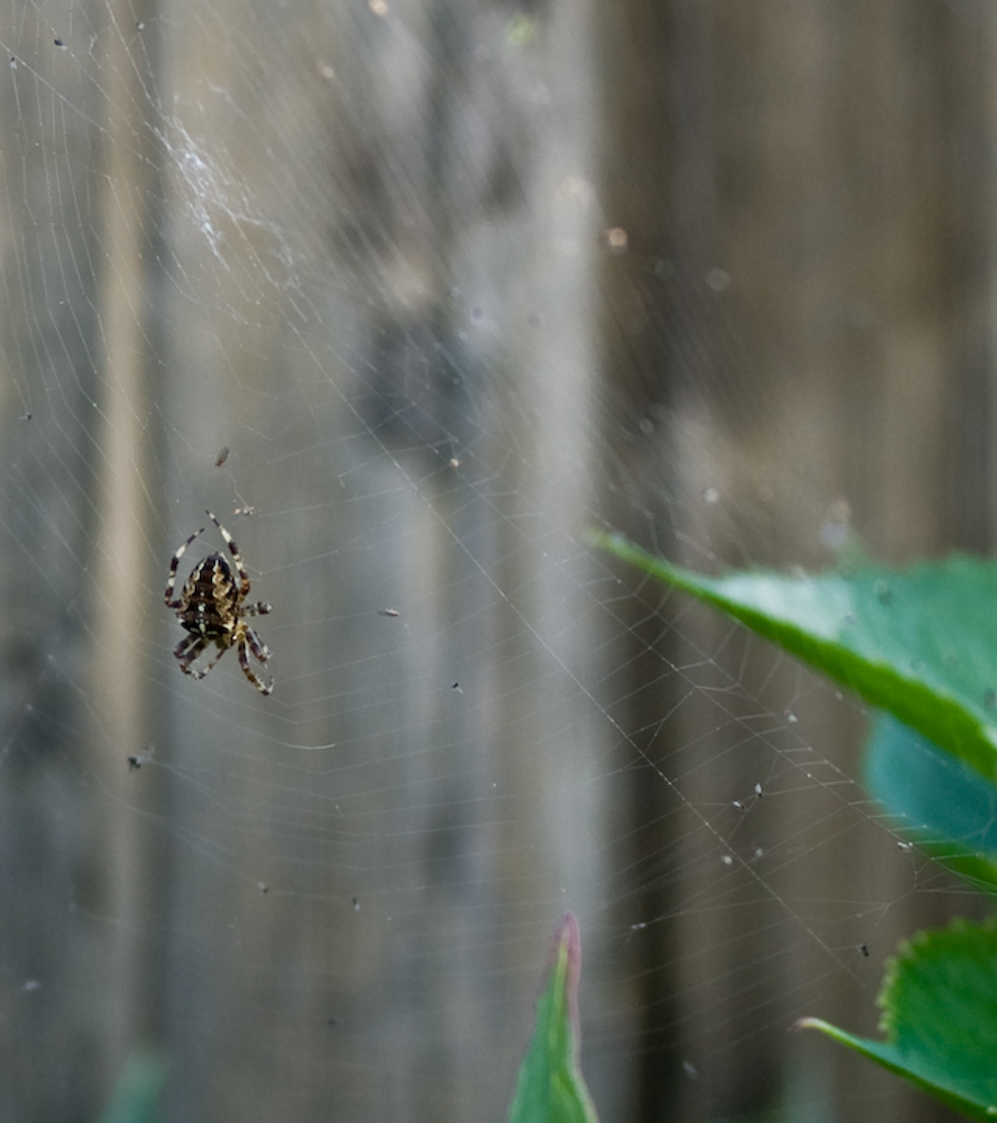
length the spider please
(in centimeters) 2.5 centimeters
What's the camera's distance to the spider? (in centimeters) 20.2 centimeters
